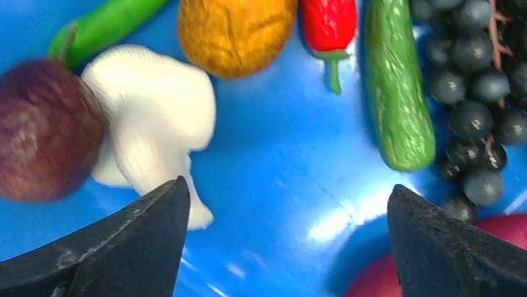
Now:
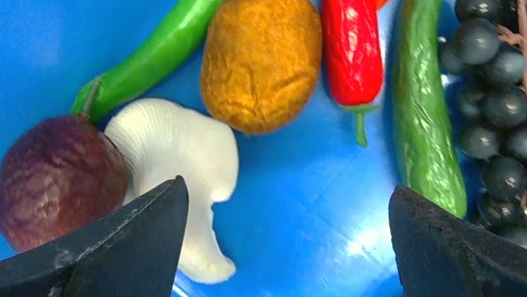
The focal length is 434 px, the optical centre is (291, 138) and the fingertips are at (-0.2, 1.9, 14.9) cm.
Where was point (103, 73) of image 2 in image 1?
[79, 17]
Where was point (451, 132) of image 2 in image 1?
[421, 79]
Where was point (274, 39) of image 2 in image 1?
out of view
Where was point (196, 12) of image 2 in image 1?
out of view
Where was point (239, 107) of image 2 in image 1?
[216, 49]
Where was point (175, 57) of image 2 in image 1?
[152, 3]
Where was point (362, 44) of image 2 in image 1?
out of view
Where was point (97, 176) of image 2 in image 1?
[74, 117]
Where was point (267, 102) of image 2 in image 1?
[244, 44]
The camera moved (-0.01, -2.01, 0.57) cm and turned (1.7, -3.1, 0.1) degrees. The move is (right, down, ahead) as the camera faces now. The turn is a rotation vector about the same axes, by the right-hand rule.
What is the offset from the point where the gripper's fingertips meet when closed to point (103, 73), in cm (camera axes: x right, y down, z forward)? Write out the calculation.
In image 1: (79, 17)
Lens distortion: small
With the camera's turn undone = (79, 17) rotated by (-1.7, 3.1, -0.1) degrees = (109, 34)
Shift in y = 34 − 73 = -39 px
Pixels from centre = 34 − 138 = -104 px
Depth = (focal length × move down − pixels from centre × move ahead) / shift = (434 × (-2.01) − (-104) × 0.57) / (-39) = (-872.34 − (-59.28)) / (-39) = -813.06 / (-39) = 20.8 cm
Right of the camera = (x − centre x) × depth / focal length = (103 − 291) × 20.8 / 434 = -9.0 cm
Down from the camera = (y − centre y) × depth / focal length = (73 − 138) × 20.8 / 434 = -3.1 cm
From the fingertips = (right, down, depth) − fingertips = (-9.0, -3.1, 20.8) − (-0.2, 1.9, 14.9) = (-8.8, -5.0, 5.9) cm
Between the fingers? no
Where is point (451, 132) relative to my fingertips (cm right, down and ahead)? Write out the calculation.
In image 1: (421, 79)
Lens distortion: small
With the camera's turn undone = (421, 79) rotated by (-1.7, 3.1, -0.1) degrees = (446, 91)
Shift in y = 91 − 132 = -41 px
Pixels from centre = 91 − 138 = -47 px
Depth = (focal length × move down − pixels from centre × move ahead) / shift = (434 × (-2.01) − (-47) × 0.57) / (-41) = (-872.34 − (-26.79)) / (-41) = -845.55 / (-41) = 20.6 cm
Right of the camera = (x − centre x) × depth / focal length = (451 − 291) × 20.6 / 434 = 7.6 cm
Down from the camera = (y − centre y) × depth / focal length = (132 − 138) × 20.6 / 434 = -0.3 cm
From the fingertips = (right, down, depth) − fingertips = (7.6, -0.3, 20.6) − (-0.2, 1.9, 14.9) = (7.8, -2.2, 5.7) cm
Between the fingers? no
